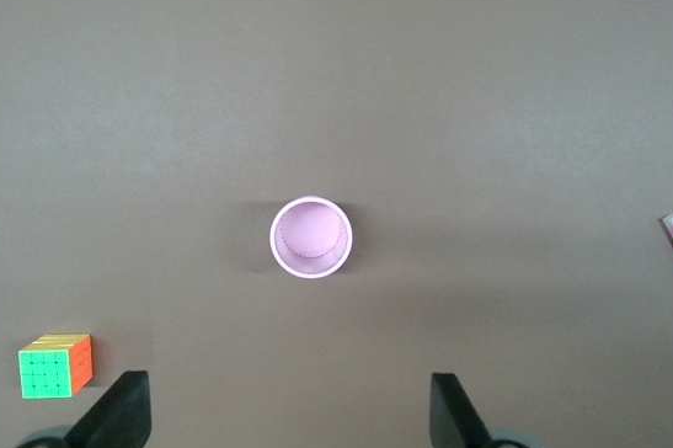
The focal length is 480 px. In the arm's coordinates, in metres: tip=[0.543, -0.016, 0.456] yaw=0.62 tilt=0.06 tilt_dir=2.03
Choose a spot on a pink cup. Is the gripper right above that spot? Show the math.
Pink cup: at (311, 238)
Going straight down, the gripper lands at: (309, 266)
Offset right in the image ≈ 0.002 m
Offset up in the image ≈ 0.029 m
Image right, in the arm's axes = (cos(yaw), sin(yaw)) = (cos(0.62), sin(0.62)) = (0.814, 0.581)
Image up, in the arm's axes = (-sin(yaw), cos(yaw)) = (-0.581, 0.814)
Move = offset right · image right + offset up · image up = 0.002 · (0.814, 0.581) + 0.029 · (-0.581, 0.814) = (-0.015, 0.025) m
New position = tip + move = (0.543, -0.016) + (-0.015, 0.025) = (0.528, 0.009) m
Distance to move = √((-0.015)² + 0.025²) = 0.029 m
Lined up (within 0.02 m)? 0.029 ≥ 0.02, so no
